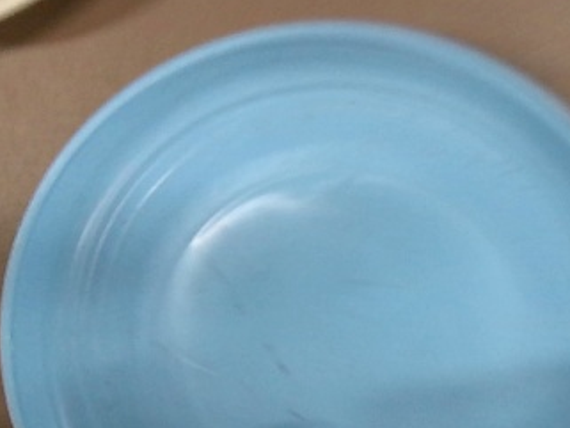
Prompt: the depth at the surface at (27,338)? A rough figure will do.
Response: 9 in

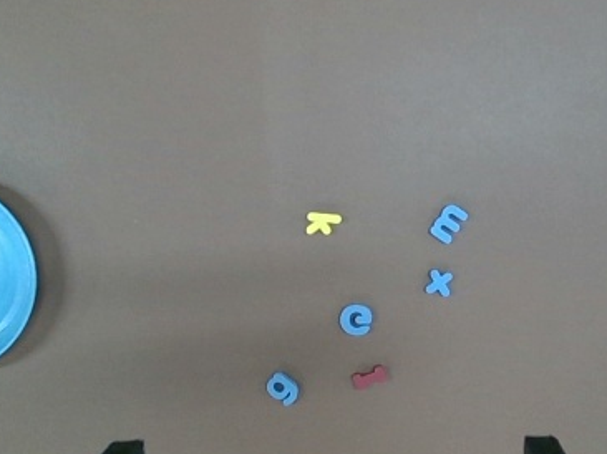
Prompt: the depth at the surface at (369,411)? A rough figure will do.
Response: 26 in

